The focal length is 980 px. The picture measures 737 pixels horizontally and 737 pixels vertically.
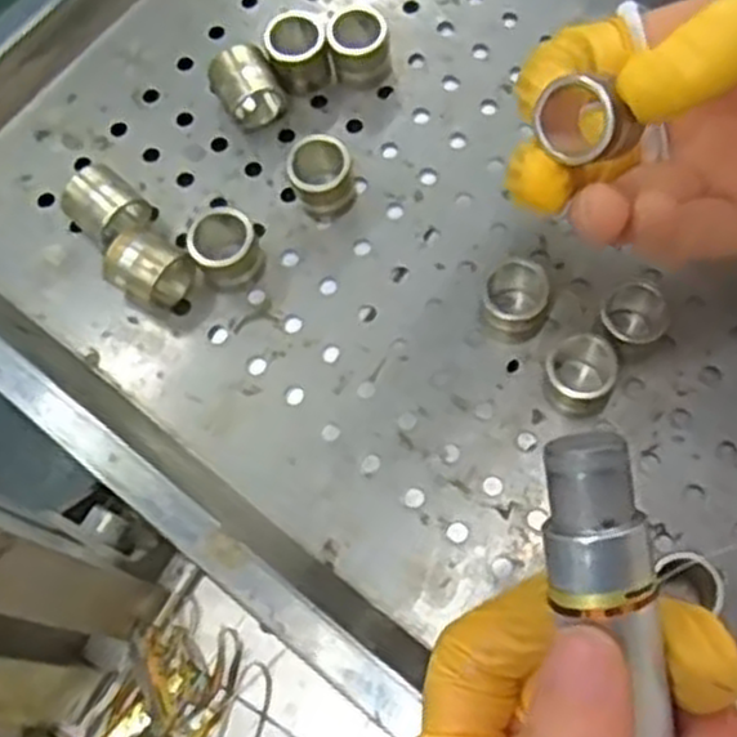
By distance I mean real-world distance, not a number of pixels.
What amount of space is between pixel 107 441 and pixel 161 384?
28mm

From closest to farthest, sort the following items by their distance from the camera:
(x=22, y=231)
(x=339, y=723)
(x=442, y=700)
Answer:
(x=442, y=700) → (x=339, y=723) → (x=22, y=231)

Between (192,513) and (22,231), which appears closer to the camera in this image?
(192,513)

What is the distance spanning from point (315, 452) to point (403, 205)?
0.282 ft

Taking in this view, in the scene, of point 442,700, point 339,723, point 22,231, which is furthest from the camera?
point 22,231

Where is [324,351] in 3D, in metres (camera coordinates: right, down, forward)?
(-0.013, -0.006, 0.305)

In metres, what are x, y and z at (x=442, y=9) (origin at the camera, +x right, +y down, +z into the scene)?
(0.027, -0.128, 0.342)

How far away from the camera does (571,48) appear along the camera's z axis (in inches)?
9.64

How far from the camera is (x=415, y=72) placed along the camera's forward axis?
335mm

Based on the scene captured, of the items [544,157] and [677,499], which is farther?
[677,499]

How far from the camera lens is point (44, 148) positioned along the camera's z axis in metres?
0.339

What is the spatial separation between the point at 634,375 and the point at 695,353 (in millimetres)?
20

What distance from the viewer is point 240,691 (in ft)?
0.901

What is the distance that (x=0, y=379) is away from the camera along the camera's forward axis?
0.971 ft

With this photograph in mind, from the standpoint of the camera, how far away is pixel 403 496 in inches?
11.28

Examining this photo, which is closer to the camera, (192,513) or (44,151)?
(192,513)

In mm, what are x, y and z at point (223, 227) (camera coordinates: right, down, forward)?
(-43, -43, 299)

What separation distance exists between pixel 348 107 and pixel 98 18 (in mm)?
95

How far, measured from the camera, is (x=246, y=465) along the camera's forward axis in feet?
0.966

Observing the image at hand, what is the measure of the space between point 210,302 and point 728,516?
0.169m

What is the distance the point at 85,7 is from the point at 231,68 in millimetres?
64

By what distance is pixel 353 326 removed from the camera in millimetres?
306

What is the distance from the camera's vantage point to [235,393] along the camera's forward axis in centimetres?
30.3
